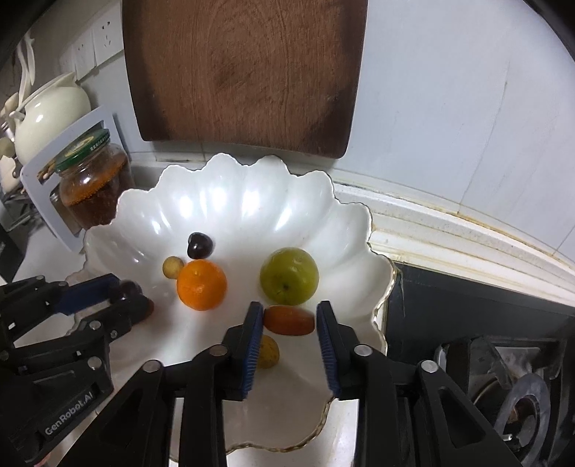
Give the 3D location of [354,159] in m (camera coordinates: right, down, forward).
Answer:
(0.072, -0.081, 0.231)

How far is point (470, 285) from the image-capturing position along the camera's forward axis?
8.00 inches

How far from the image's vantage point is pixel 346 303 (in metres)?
0.170

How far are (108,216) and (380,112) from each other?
0.311 metres

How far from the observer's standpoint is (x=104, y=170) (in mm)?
180

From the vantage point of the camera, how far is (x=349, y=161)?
0.769ft

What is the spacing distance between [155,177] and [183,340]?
10.59 inches

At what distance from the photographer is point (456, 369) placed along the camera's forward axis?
0.379 ft

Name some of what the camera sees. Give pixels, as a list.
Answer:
- stove burner [522,405]
- reddish oblong fruit [289,320]

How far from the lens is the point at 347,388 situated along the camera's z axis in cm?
6.3

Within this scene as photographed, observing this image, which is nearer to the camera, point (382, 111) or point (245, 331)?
point (245, 331)

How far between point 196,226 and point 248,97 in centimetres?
15.2

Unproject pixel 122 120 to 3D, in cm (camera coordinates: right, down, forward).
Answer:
(-27.0, -19.1, 26.6)

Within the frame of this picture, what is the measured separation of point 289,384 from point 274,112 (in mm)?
223

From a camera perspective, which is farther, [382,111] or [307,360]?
[382,111]

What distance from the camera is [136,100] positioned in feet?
0.667

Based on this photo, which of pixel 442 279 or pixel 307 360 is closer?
pixel 307 360

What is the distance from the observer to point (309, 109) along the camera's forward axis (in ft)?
0.569
